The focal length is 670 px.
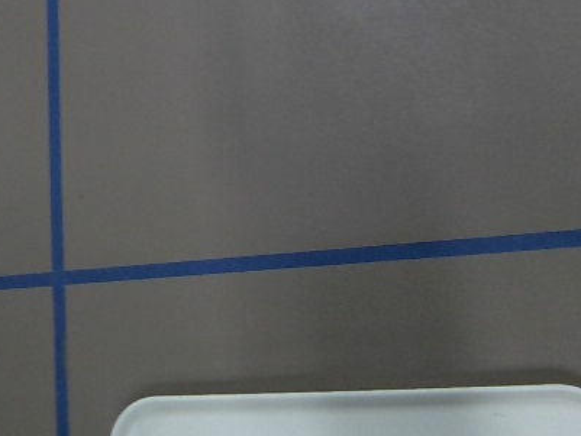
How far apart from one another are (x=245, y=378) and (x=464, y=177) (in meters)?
0.190

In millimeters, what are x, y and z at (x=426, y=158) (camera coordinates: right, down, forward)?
(85, -38, 427)

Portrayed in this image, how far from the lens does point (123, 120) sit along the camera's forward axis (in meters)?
0.480

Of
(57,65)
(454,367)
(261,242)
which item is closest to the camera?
(454,367)

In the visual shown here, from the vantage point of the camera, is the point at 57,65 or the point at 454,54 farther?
the point at 57,65

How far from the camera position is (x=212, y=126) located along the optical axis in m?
0.463

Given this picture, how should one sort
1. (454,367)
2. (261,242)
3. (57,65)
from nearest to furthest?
(454,367)
(261,242)
(57,65)

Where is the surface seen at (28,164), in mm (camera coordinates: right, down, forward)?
(-201, -41, 497)

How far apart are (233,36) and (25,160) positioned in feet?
0.612

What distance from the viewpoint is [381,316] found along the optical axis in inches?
16.76

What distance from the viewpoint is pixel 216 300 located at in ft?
1.483

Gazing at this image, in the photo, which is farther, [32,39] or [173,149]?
[32,39]

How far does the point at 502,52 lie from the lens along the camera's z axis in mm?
422

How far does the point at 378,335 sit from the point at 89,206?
225 millimetres

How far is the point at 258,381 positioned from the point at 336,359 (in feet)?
0.176

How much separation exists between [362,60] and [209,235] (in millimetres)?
156

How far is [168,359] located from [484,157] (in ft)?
0.805

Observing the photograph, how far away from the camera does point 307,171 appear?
44.5 centimetres

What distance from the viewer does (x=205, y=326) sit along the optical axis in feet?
1.485

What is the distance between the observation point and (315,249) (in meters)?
0.439

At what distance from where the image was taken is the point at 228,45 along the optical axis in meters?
0.466

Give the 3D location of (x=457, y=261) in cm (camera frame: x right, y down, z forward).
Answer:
(10.1, 2.6, 41.8)
